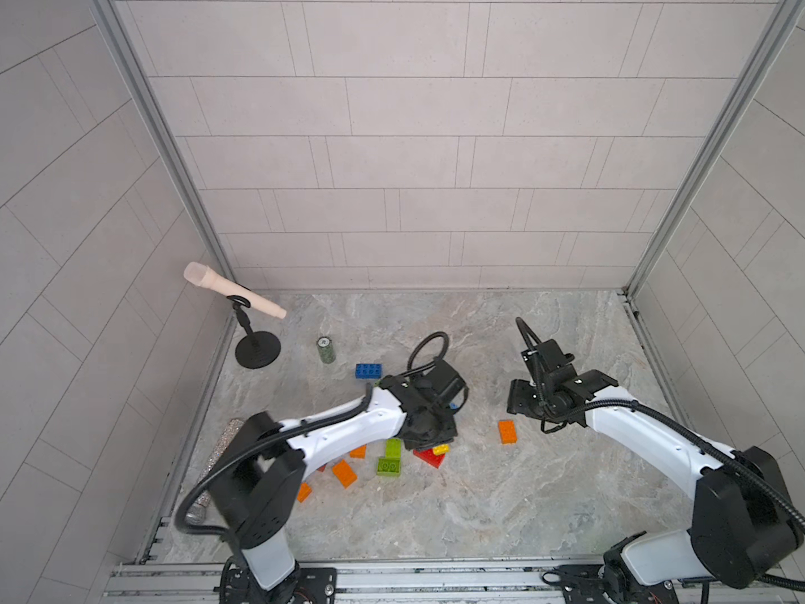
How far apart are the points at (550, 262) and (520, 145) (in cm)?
36.9
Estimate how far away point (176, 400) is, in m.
0.951
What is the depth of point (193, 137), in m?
0.897
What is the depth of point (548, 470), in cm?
87.8
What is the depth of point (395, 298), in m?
1.194
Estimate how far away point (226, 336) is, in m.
1.153
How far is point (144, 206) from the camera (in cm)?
85.7
